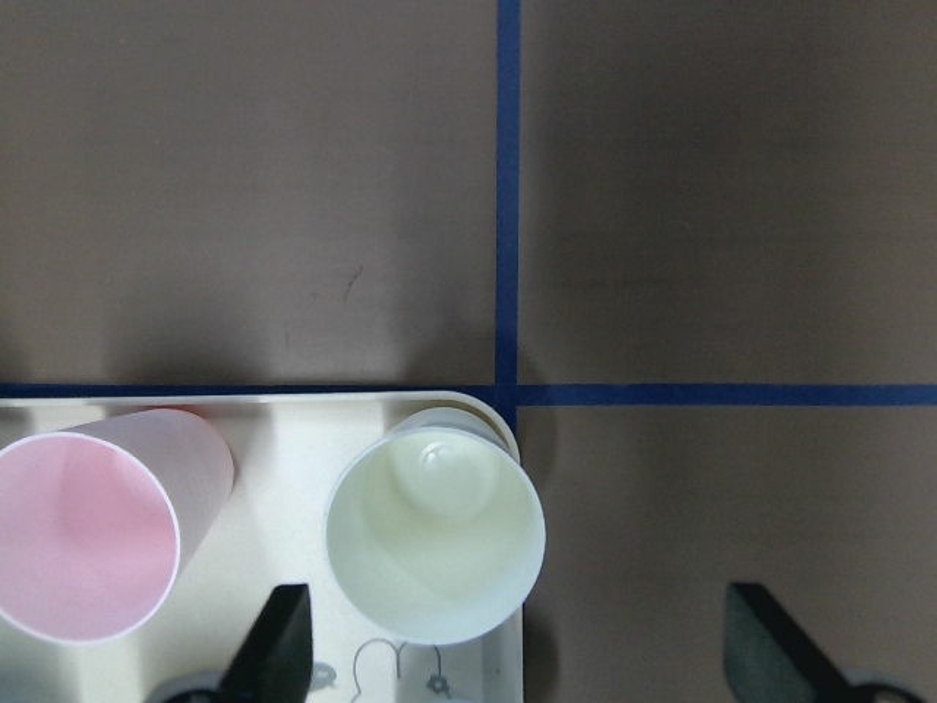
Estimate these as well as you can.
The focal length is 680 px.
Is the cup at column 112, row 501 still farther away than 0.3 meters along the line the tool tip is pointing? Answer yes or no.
No
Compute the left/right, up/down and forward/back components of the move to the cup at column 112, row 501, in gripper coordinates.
You'd move 0.170 meters to the left, 0.022 meters down and 0.131 meters forward.
